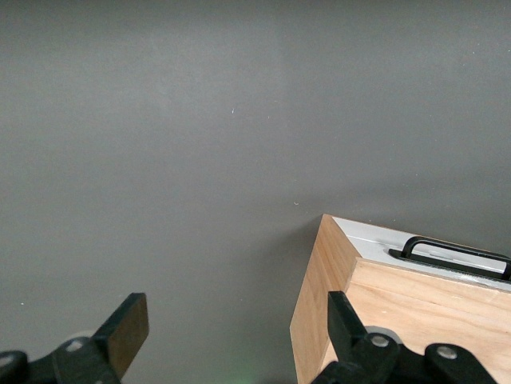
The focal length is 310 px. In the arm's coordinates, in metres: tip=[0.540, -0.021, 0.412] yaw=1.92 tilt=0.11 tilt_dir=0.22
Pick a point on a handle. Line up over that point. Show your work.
Handle: pixel (455, 246)
Spot straight below the gripper: (255, 185)
Offset right in the image: about 0.285 m
Offset up in the image: about -0.068 m
Image right, in the arm's axes = (cos(yaw), sin(yaw)) = (cos(1.92), sin(1.92)) = (-0.342, 0.940)
Image up, in the arm's axes = (-sin(yaw), cos(yaw)) = (-0.940, -0.342)
Move = offset right * image right + offset up * image up = 0.285 * (-0.342, 0.940) + (-0.068) * (-0.940, -0.342) = (-0.034, 0.291) m
Target = tip + move = (0.540, -0.021) + (-0.034, 0.291) = (0.506, 0.270) m
Length of the move = sqrt((-0.034)^2 + 0.291^2) = 0.293 m
Lined up before moving (within 0.02 m)? 0.293 >= 0.02, so no
